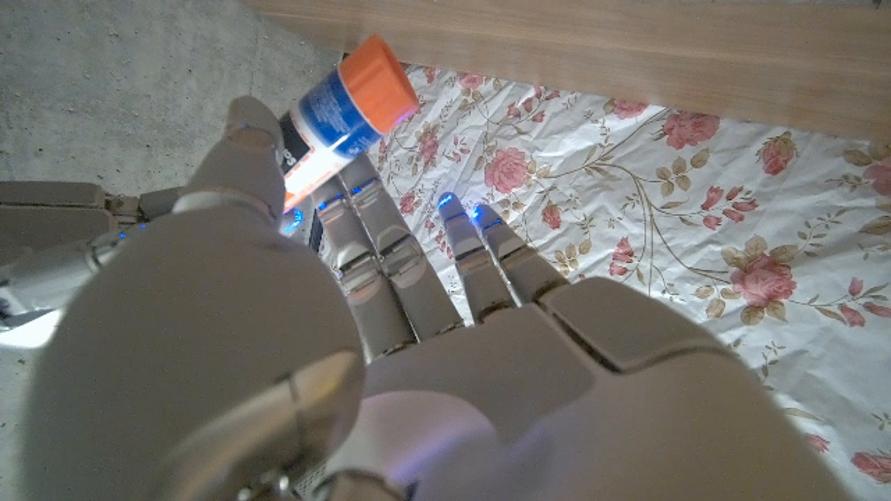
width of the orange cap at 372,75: 1.8 centimetres.
